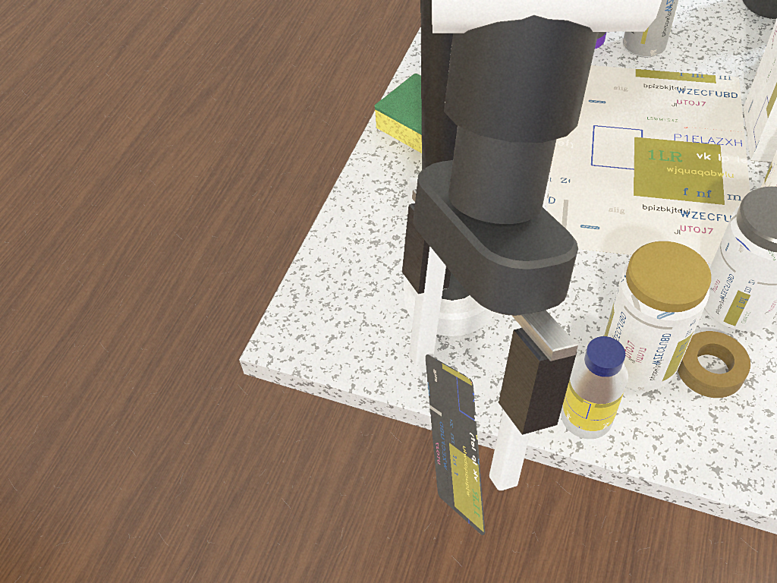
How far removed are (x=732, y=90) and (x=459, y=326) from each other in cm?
48.2

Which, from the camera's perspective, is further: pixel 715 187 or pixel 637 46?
pixel 637 46

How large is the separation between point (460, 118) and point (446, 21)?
41mm

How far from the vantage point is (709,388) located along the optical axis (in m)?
0.737

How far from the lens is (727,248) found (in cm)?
73.5

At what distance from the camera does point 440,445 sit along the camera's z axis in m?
0.465

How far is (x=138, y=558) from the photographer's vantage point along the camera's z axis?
1305 millimetres

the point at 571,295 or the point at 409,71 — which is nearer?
the point at 571,295

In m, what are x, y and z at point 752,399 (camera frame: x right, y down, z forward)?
(0.323, 0.096, 0.745)

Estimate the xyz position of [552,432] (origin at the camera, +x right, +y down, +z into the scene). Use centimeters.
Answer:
(14.3, 12.3, 73.4)

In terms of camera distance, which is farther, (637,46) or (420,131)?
(637,46)

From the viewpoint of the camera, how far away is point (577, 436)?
0.730 metres

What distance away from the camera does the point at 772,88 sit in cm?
86.6

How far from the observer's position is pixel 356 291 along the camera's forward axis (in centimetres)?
83.6

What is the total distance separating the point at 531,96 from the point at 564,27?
0.086ft

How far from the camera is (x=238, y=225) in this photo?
1.716 m

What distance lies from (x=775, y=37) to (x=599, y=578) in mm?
797
